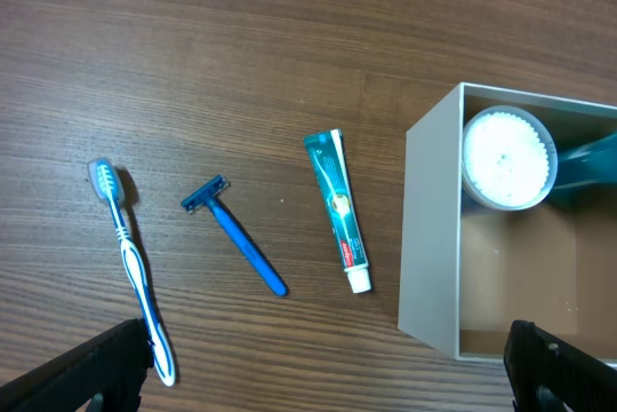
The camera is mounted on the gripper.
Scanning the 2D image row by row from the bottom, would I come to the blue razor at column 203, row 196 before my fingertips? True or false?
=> false
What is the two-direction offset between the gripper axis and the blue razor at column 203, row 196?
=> left by 10.3 centimeters, then down by 5.4 centimeters
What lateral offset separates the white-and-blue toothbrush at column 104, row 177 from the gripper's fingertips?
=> left by 17.3 centimeters
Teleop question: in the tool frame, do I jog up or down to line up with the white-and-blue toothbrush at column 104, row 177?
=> down
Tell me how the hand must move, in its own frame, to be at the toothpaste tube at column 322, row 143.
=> left by 0.6 centimeters, then down by 2.3 centimeters, then forward by 25.1 centimeters
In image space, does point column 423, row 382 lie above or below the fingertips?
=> below
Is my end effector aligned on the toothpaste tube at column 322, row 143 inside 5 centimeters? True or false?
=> true
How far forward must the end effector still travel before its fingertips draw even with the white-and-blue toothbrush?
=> roughly 19.4 centimeters
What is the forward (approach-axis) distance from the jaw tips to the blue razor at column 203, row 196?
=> roughly 20.7 centimeters
